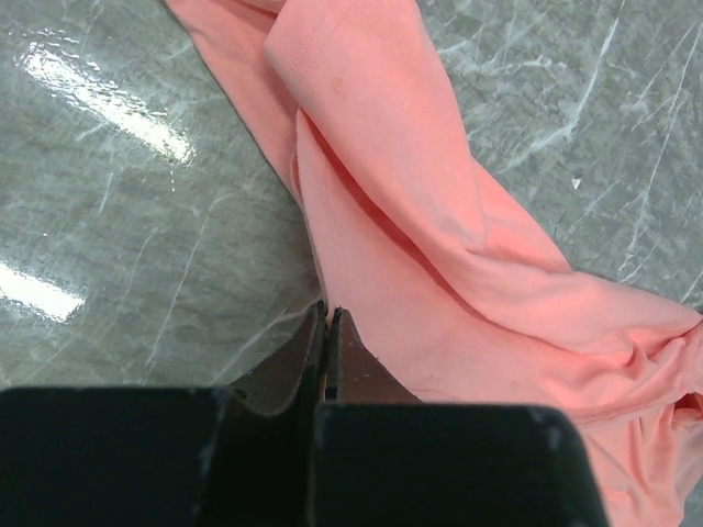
sensor-to-spot at x=582, y=65 distance	32 centimetres
distance camera to the spot at x=499, y=168	30 centimetres
nearer the camera, the spot at x=687, y=25 or the spot at x=448, y=390	The spot at x=448, y=390
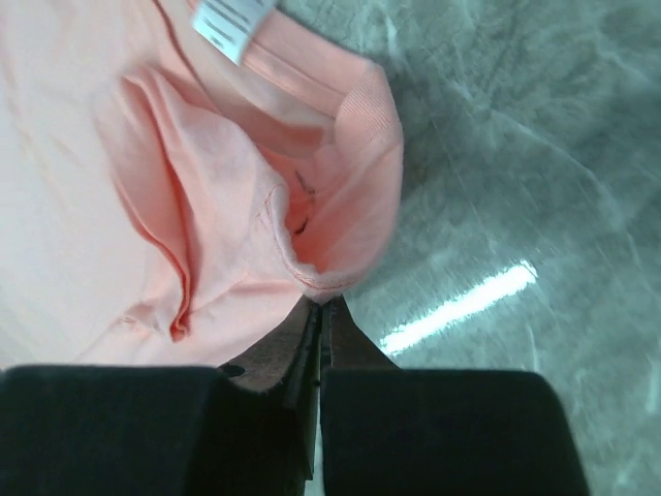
sensor-to-spot at x=195, y=168 distance	24 centimetres
distance camera to the spot at x=79, y=135	27 centimetres
nearer the camera, the spot at x=626, y=72 or the spot at x=607, y=412	The spot at x=626, y=72
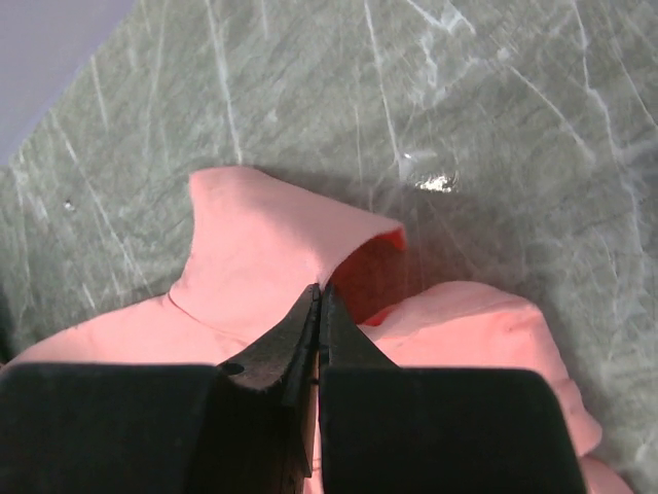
sensor-to-spot at x=167, y=54 distance	30 centimetres
distance camera to the spot at x=103, y=316	39 centimetres
nearer the camera, the spot at x=110, y=325 or the spot at x=196, y=464	The spot at x=196, y=464
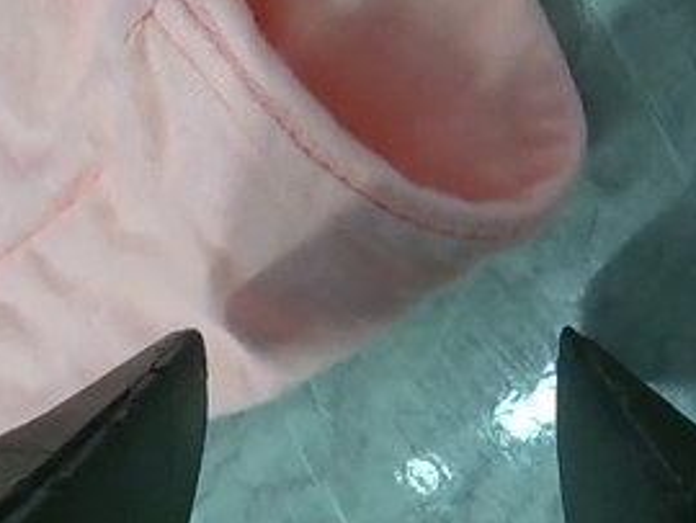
sensor-to-spot at x=395, y=9 distance	13 centimetres
distance camera to the spot at x=29, y=269	20 centimetres
nearer the camera, the spot at x=63, y=45 or the spot at x=601, y=385	The spot at x=601, y=385
